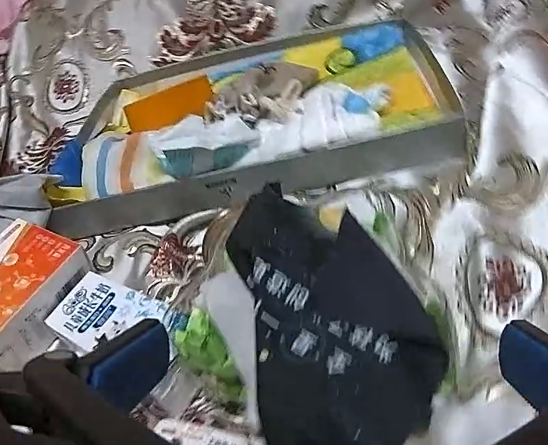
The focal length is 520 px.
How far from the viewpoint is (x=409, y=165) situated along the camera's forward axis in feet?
1.199

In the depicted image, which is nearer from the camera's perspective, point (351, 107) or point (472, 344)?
point (472, 344)

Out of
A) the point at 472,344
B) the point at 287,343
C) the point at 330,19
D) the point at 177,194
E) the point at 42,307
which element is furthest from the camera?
the point at 330,19

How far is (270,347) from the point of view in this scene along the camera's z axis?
193 millimetres

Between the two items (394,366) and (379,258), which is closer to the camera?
(394,366)

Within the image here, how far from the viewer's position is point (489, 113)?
0.364 m

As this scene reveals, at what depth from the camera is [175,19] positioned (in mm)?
628

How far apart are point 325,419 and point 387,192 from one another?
0.213m

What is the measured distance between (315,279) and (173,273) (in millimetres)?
172

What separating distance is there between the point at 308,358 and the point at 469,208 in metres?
0.183

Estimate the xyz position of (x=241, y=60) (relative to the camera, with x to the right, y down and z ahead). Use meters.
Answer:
(-0.040, -0.187, 0.580)

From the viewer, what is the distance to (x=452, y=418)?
20.8 centimetres

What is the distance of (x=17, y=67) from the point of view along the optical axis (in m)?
0.631

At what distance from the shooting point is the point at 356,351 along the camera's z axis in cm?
18.2

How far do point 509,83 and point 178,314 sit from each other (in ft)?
0.996

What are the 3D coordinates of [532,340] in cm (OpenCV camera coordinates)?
(5.9, 2.8, 10.7)

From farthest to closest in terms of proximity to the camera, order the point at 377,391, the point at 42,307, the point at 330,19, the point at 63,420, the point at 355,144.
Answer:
the point at 330,19
the point at 355,144
the point at 42,307
the point at 377,391
the point at 63,420

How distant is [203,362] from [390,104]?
0.965 ft

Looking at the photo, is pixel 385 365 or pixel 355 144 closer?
pixel 385 365

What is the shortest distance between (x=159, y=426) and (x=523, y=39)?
1.361 feet

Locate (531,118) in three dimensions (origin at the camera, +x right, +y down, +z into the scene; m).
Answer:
(0.186, -0.075, 0.338)

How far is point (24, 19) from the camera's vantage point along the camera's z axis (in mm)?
691

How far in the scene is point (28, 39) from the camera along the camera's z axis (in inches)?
25.83
